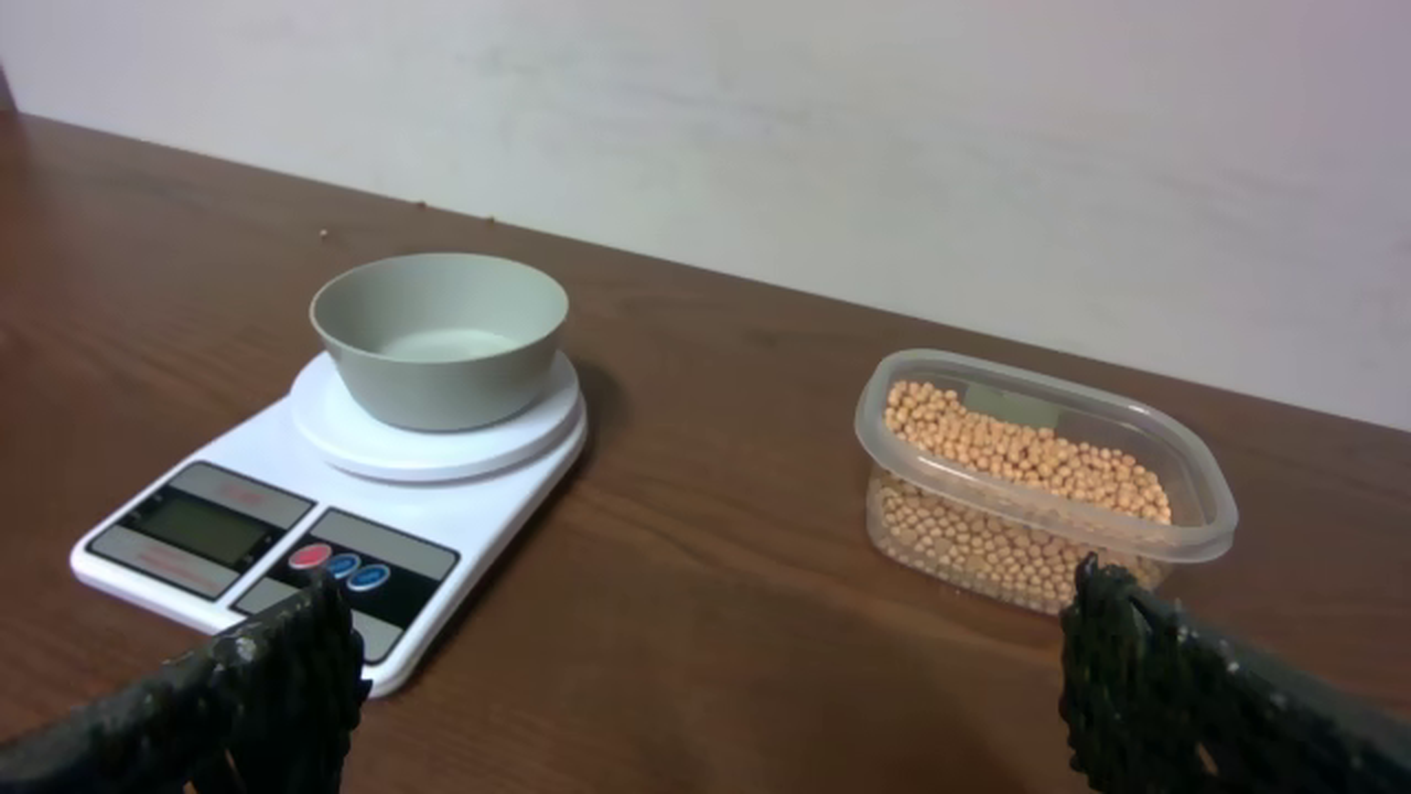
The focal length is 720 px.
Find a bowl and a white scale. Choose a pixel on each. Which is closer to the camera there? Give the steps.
Bowl: pixel (437, 323), depth: about 39.3 cm
White scale: pixel (356, 497), depth: about 31.1 cm
Depths: 31.1 < 39.3
Answer: white scale
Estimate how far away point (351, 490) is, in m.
0.313
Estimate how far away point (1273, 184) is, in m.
0.491
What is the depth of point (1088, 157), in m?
0.516
